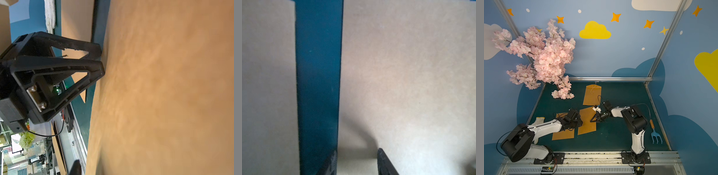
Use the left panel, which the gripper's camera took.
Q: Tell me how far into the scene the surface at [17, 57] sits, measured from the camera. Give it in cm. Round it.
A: roughly 11 centimetres
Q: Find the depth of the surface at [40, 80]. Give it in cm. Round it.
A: roughly 12 centimetres
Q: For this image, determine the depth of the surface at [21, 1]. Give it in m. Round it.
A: roughly 0.49 metres
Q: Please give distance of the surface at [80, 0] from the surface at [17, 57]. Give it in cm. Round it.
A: roughly 14 centimetres
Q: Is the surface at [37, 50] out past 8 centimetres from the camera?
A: yes
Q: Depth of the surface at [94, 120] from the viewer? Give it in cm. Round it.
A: roughly 20 centimetres
